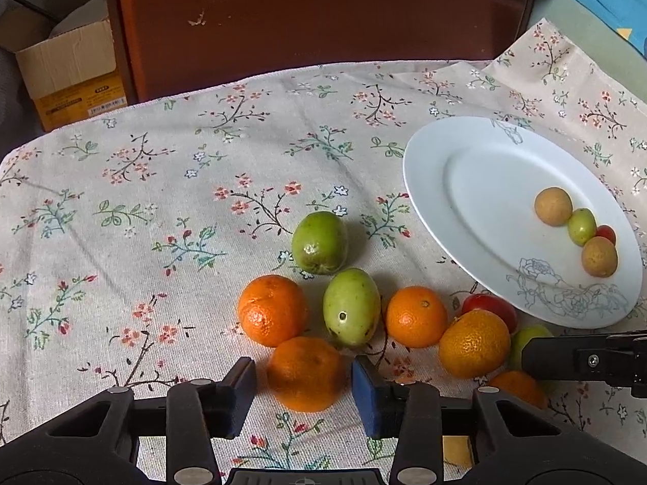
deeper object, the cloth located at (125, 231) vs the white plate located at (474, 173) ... The white plate.
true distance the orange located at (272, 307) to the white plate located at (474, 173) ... 18.9 centimetres.
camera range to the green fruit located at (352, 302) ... 16.7 centimetres.
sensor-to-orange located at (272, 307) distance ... 16.3 centimetres.
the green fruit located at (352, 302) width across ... 2.6 centimetres.
